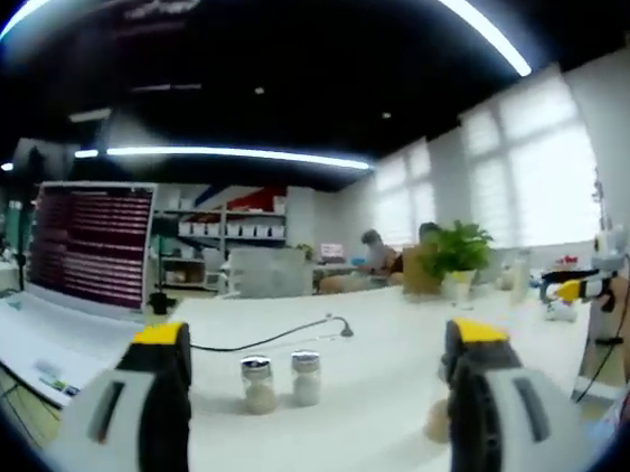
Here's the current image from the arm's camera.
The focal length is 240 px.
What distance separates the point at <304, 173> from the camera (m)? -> About 5.388 metres.
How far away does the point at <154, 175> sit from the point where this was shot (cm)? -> About 439.5 centimetres.
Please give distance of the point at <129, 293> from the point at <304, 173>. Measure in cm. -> About 534.2 centimetres.
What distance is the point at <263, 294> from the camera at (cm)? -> About 160.1 centimetres.
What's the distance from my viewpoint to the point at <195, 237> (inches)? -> About 186.4 inches.
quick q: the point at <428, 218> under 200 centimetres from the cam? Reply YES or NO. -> NO.
